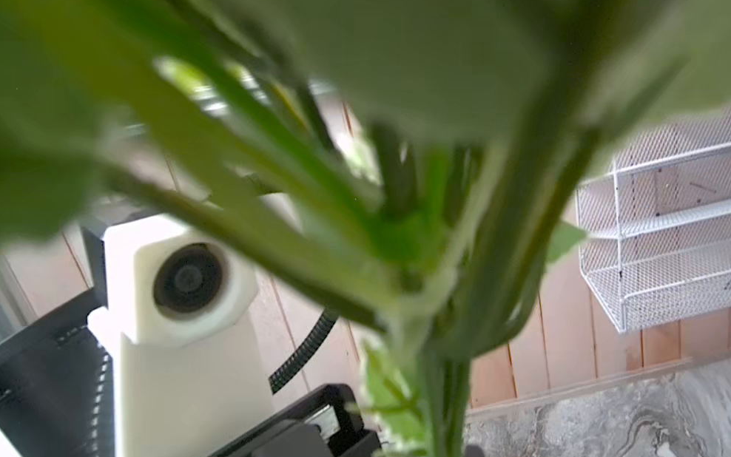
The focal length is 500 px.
Is the spot at pixel (673, 336) less than 900 mm from the camera? (Y/N) Answer: Y
In the actual world, the spot at pixel (525, 358) is how far from the spot at pixel (673, 336) (mm)? Answer: Just about 212 mm.
Which has the lower depth value, the spot at pixel (525, 358) or the spot at pixel (520, 456)? Answer: It's the spot at pixel (520, 456).
Please tell me the depth of the spot at pixel (581, 381) as seen from the camera. In mm, please. Answer: Roughly 679 mm from the viewpoint.
Which has the larger depth value, the spot at pixel (662, 430) or the spot at pixel (208, 422)? Answer: Farther: the spot at pixel (662, 430)
Tell me the distance from the viewpoint to the spot at pixel (724, 281). In mm, please. Answer: I'd estimate 491 mm.
How much distance lies between the spot at pixel (520, 456) and the spot at pixel (724, 281), point to point (mm)? Answer: About 293 mm.
Please estimate how far the spot at pixel (581, 381) lies from the spot at pixel (208, 422). In mm, please. Answer: approx 639 mm
